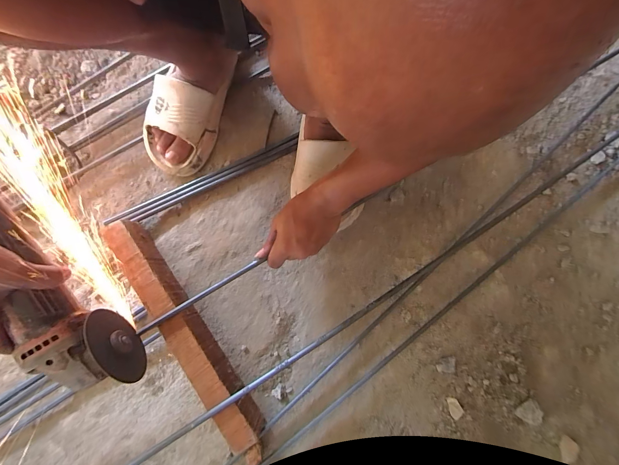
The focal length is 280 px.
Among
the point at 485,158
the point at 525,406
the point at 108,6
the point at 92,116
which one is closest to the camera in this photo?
the point at 108,6

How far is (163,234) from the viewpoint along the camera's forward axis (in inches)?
18.87

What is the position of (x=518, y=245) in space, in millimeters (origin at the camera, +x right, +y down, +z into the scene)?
(350, 21, 471)

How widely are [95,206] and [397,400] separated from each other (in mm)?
593

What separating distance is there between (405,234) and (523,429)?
0.331 meters

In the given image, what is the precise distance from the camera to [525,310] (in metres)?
0.444

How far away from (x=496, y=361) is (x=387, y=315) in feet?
0.595

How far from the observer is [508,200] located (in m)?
0.472

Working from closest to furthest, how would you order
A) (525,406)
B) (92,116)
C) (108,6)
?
1. (108,6)
2. (525,406)
3. (92,116)

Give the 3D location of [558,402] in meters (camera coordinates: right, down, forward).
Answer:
(0.373, 0.255, 0.420)

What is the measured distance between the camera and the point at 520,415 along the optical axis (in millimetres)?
414

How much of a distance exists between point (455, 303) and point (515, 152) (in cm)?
28.5

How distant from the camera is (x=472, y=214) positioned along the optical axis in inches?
18.73

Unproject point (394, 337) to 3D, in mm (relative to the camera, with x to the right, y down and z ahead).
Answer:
(134, 163, 439)

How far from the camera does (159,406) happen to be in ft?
1.382

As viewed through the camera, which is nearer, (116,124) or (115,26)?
(115,26)

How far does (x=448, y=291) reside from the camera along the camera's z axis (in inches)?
17.81

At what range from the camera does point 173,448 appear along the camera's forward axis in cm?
41.4

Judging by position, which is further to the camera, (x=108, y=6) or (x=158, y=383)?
(x=158, y=383)

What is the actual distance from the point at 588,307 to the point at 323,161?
482mm

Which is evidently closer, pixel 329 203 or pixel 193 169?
pixel 329 203

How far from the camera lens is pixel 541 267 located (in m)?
0.459

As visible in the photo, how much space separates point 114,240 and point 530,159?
686mm
